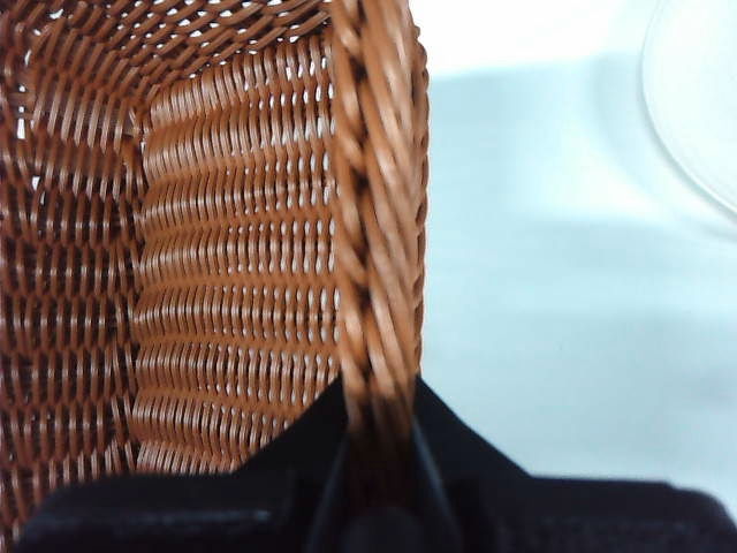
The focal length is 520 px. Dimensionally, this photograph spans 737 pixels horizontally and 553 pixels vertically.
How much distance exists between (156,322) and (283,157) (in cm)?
10.3

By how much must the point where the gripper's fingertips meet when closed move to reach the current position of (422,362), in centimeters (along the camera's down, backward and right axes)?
(1.9, -16.7, 2.4)

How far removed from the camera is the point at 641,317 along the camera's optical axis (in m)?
0.26

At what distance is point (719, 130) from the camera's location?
0.891 feet

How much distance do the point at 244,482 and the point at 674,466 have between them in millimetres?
239

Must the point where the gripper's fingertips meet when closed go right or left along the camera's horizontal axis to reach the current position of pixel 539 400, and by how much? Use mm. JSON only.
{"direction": "right", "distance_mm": 82}

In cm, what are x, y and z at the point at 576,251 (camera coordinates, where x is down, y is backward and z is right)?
(-1.3, -28.3, 10.8)

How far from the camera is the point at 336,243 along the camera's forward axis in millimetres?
104

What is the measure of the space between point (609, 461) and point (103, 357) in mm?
245

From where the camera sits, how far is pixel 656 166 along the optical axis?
0.928ft

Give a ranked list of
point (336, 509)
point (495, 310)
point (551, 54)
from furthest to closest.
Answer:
1. point (551, 54)
2. point (495, 310)
3. point (336, 509)

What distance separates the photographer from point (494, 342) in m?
0.28

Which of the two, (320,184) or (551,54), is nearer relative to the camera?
(320,184)

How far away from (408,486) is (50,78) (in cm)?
23.0

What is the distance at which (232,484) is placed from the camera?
0.06 m

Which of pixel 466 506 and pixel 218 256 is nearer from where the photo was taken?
pixel 466 506

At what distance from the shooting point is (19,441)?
215 mm

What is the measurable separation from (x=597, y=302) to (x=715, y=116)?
0.12 meters

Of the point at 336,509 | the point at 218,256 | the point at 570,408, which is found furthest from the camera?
the point at 570,408

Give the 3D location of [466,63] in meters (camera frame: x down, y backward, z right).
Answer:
(-0.139, -0.342, 0.059)

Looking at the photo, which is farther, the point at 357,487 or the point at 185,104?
the point at 185,104

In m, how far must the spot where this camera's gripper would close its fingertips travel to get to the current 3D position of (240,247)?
0.12

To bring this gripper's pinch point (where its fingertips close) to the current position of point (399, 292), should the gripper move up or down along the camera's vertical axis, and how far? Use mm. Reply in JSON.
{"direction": "up", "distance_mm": 26}

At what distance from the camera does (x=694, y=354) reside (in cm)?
25.0

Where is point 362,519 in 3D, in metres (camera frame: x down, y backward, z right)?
(0.040, -0.086, -0.003)

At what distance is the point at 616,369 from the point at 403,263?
7.83 inches

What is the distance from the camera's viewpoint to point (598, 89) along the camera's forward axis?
307mm
